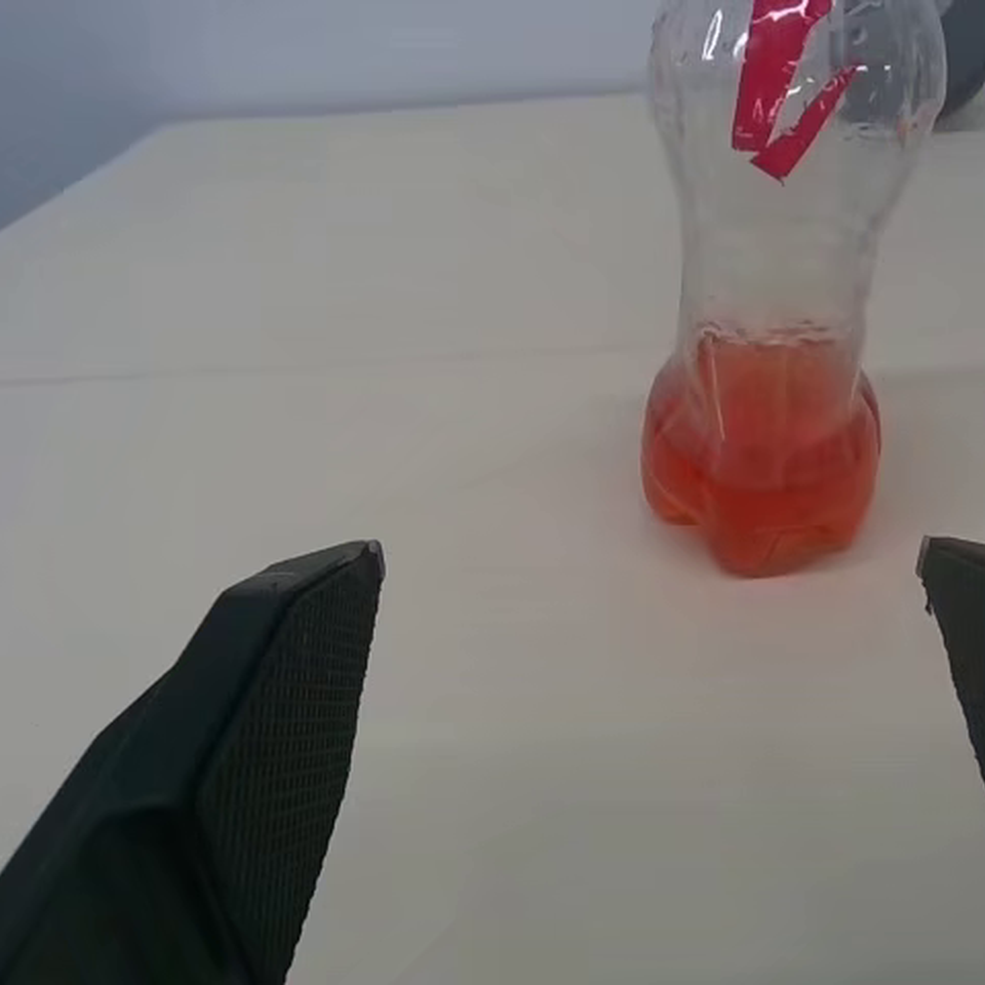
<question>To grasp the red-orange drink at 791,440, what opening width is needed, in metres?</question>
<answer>0.06 m</answer>
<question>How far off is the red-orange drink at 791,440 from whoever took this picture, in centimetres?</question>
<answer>19 cm</answer>
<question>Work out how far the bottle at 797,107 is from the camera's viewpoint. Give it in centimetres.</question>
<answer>14 cm</answer>
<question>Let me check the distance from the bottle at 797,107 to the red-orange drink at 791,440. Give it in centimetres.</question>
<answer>7 cm</answer>
